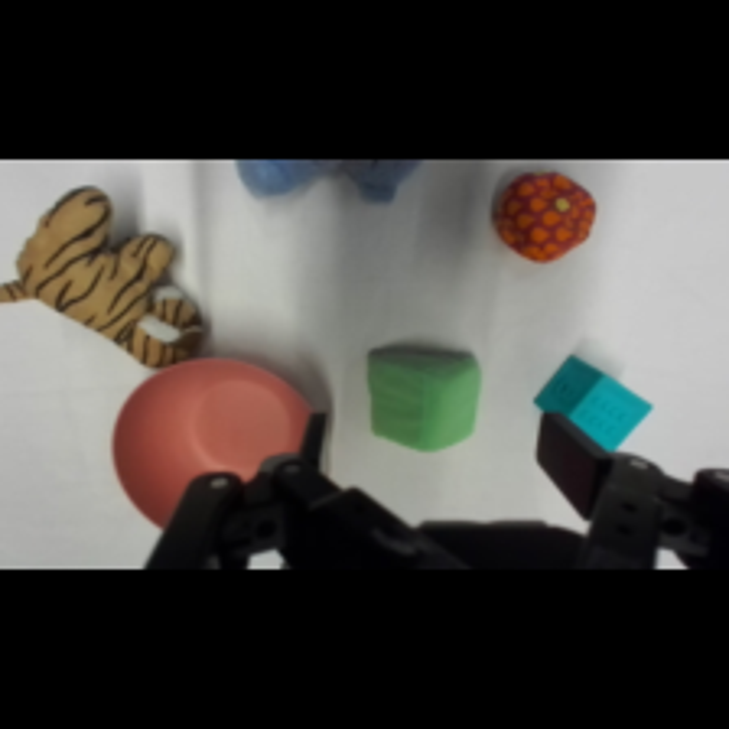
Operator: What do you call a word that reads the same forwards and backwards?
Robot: It is called a palindrome.
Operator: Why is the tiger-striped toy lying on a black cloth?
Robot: The cloth is white, not black.
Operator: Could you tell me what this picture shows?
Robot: A black gripper reaches over a white surface holding a striped plush toy, a pinkish-red bowl, a green block, a teal cube, a patterned red and orange ball-like object and part of something blue.
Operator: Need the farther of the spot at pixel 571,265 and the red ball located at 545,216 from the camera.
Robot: spot at pixel 571,265
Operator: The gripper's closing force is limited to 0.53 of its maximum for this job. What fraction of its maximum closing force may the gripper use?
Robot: The gripper may use up to 0.53 of its maximum closing force.
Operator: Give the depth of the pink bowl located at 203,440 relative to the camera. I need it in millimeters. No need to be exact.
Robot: 372
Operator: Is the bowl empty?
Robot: Yes, nothing can be seen inside the bowl.
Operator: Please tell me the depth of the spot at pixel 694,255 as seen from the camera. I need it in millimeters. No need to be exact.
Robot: 334
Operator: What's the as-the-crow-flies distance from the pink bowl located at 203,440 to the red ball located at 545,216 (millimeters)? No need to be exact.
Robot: 343
